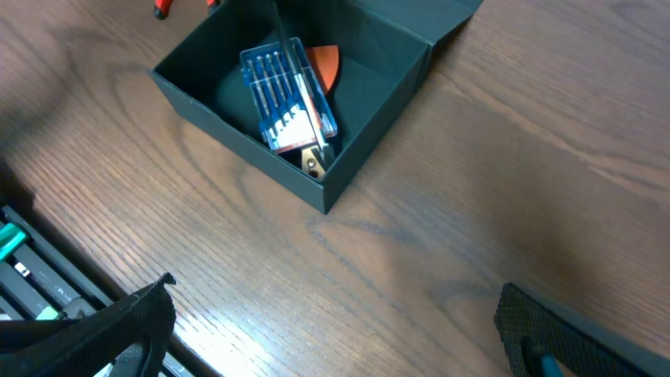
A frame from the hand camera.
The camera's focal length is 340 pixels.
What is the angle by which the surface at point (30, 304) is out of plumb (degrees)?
82 deg

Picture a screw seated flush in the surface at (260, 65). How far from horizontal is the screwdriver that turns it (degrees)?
83 deg

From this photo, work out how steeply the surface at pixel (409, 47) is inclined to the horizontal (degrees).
86 deg

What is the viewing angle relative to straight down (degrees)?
21 deg

